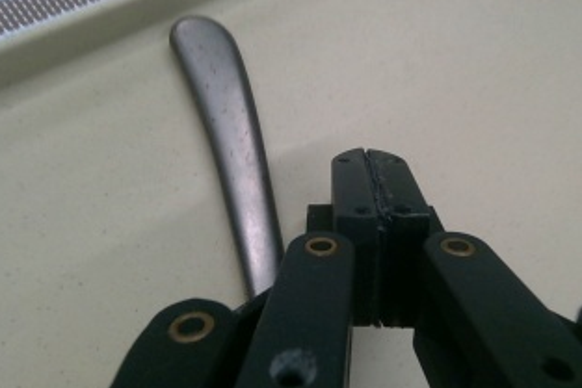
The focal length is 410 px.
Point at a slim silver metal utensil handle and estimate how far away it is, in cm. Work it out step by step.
Position in the image: (201, 41)
Edges: (216, 157), (263, 143)
Apparent size = sqrt((263 - 216)**2 + (157 - 143)**2) = 49 px
True size ~ 1.4 cm
Depth = focal length * true size / apparent size = 410 * 1.4 / 49 = 11.7 cm
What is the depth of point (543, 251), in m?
0.129
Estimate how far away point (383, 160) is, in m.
0.099
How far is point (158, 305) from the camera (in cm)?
9.5
